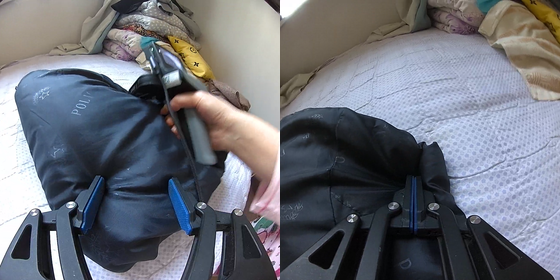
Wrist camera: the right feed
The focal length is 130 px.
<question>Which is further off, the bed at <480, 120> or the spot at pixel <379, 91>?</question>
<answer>spot at pixel <379, 91></answer>
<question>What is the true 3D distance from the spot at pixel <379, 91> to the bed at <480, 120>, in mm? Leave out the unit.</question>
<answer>170</answer>
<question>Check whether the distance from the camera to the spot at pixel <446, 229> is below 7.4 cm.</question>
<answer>yes</answer>
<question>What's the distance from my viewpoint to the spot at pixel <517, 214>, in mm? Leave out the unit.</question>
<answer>82</answer>
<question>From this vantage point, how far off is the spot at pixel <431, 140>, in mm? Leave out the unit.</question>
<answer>140</answer>
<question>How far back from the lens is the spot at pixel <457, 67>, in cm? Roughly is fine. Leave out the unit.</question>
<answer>20</answer>
